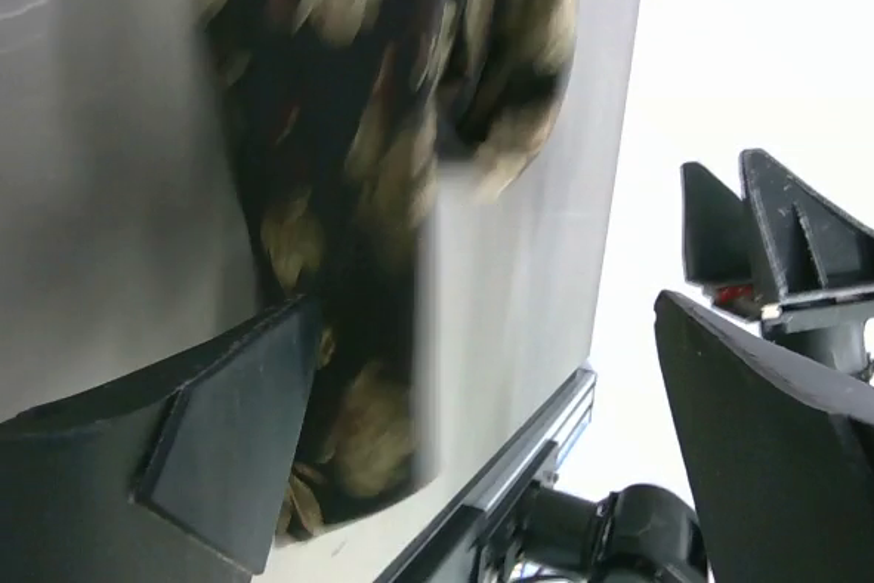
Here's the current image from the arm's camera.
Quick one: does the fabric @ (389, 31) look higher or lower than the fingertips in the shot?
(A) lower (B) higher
B
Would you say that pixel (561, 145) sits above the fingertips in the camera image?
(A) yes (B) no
A
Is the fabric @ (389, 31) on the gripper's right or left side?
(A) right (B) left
B
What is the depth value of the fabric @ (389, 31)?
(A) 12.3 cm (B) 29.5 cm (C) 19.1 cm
A
